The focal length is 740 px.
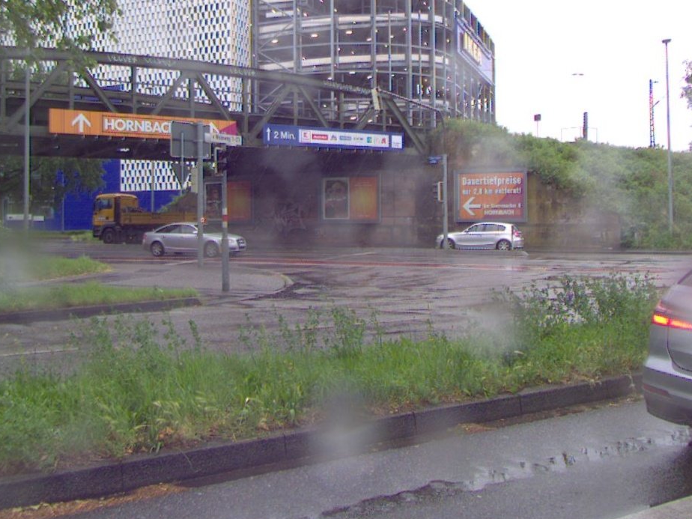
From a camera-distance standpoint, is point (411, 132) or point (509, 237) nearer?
point (509, 237)

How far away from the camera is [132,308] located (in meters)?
12.7

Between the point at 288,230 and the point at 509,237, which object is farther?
the point at 288,230

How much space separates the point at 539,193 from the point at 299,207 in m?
14.1

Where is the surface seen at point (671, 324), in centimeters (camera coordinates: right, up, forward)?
(189, -36, 454)

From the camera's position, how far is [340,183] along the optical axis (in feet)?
145

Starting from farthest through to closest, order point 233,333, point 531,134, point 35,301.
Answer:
1. point 531,134
2. point 233,333
3. point 35,301

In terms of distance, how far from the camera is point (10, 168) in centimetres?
6141

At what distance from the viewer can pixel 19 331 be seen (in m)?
11.6

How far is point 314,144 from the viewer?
38775 millimetres

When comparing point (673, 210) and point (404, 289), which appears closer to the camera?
point (404, 289)

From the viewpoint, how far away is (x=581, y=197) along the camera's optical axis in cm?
3979

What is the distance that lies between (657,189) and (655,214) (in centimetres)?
279

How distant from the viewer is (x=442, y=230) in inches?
1358

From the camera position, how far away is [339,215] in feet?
145

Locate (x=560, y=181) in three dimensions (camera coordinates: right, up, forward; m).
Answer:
(11.34, 4.06, 40.24)

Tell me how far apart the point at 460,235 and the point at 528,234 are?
19.9 feet

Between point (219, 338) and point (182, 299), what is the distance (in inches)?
124

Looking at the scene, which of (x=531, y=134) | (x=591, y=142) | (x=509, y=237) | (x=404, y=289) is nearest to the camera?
(x=404, y=289)

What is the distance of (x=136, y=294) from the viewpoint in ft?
43.3

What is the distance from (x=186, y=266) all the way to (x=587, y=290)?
43.9 ft

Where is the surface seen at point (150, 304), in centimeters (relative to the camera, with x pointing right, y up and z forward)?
(-354, -77, 1318)

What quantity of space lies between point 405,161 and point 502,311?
37140 millimetres
